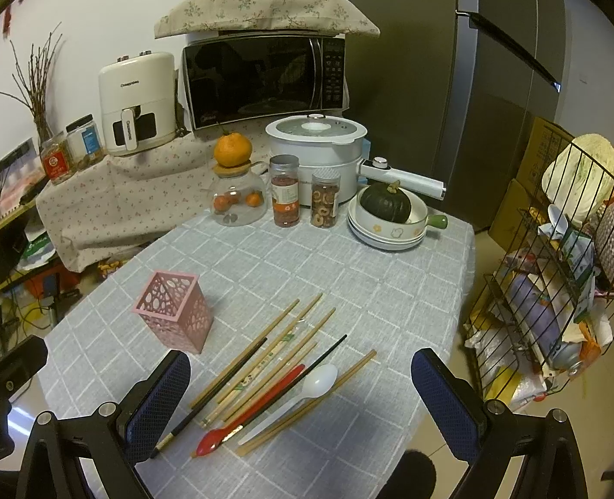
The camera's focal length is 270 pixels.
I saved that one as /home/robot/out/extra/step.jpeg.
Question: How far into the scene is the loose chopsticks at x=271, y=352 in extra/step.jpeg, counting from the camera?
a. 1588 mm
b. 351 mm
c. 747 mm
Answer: b.

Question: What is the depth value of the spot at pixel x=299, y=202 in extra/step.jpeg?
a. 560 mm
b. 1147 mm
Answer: a.

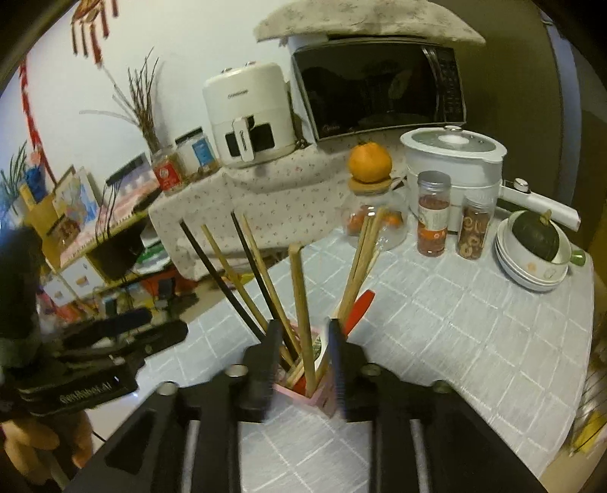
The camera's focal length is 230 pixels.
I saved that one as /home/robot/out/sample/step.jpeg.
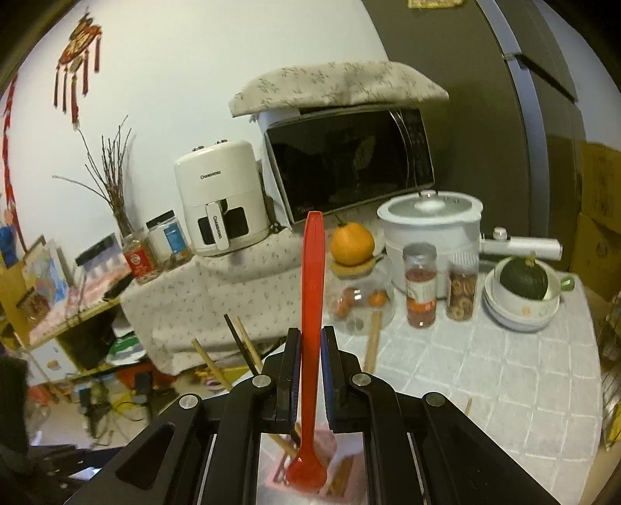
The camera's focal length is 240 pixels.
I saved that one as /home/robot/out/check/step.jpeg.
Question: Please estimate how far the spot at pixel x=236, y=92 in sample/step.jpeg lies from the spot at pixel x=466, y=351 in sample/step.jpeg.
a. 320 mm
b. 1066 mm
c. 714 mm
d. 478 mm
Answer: c.

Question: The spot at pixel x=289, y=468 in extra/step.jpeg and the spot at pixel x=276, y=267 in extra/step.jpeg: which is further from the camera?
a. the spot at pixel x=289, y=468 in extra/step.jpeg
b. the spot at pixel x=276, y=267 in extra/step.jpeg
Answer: b.

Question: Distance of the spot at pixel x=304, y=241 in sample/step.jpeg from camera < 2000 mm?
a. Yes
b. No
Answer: a.

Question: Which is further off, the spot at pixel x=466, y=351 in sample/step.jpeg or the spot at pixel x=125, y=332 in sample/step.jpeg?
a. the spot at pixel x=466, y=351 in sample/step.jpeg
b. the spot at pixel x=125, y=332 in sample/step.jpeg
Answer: a.

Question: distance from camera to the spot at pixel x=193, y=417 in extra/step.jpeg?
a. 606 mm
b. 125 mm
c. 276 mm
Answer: c.

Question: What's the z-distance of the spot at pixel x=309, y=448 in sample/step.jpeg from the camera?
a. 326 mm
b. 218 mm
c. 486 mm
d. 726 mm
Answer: b.

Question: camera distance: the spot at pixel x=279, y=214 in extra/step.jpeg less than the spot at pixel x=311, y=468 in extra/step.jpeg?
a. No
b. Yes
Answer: a.

